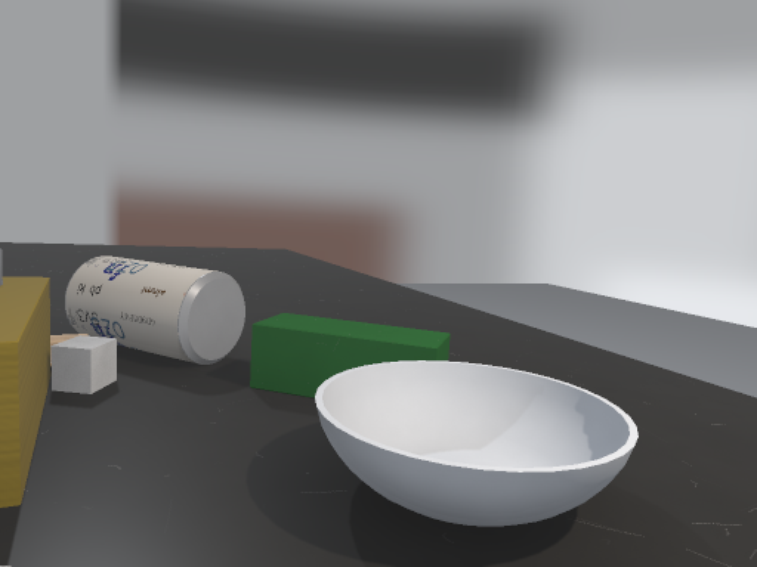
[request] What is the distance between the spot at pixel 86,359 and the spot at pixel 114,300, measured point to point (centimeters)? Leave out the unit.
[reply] 8.1
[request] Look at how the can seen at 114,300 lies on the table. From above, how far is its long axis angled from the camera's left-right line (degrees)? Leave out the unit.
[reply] 27
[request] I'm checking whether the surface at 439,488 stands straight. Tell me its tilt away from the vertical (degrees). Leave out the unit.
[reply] 26
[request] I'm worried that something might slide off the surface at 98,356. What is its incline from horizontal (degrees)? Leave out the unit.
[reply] 89
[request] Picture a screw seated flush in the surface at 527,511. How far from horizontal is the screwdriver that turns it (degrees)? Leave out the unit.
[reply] 39
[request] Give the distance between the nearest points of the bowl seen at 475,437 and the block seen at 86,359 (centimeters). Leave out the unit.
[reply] 15.7
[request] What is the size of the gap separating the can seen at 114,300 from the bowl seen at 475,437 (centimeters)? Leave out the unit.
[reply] 14.9
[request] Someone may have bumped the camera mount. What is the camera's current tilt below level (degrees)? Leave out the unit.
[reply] 8
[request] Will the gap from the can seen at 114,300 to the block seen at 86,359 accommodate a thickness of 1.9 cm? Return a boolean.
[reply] True
